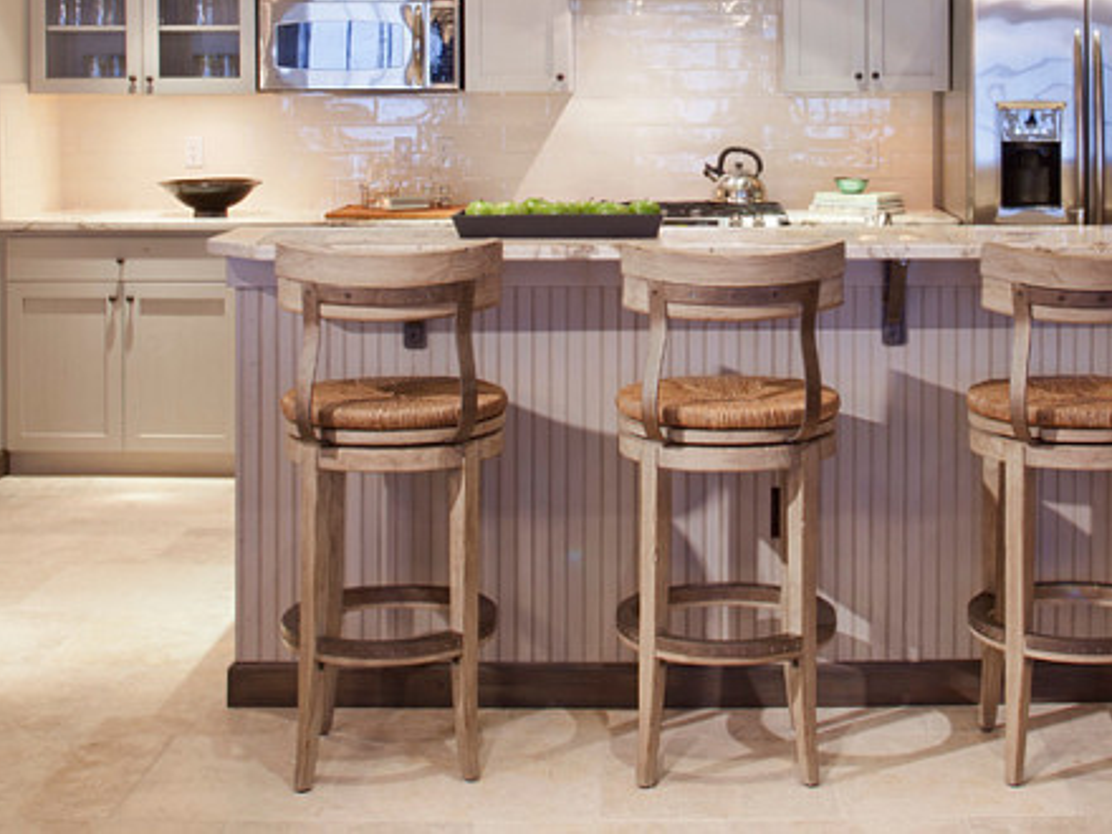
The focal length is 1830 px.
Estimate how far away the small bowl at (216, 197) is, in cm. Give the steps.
Edges: (160, 182), (260, 182)
Actual size ≈ 36.3 cm
Size in the image = 260 - 160 = 100 px
Distance = focal length · actual size / size in the image = 1830 · 36.3 / 100 = 664.3 cm
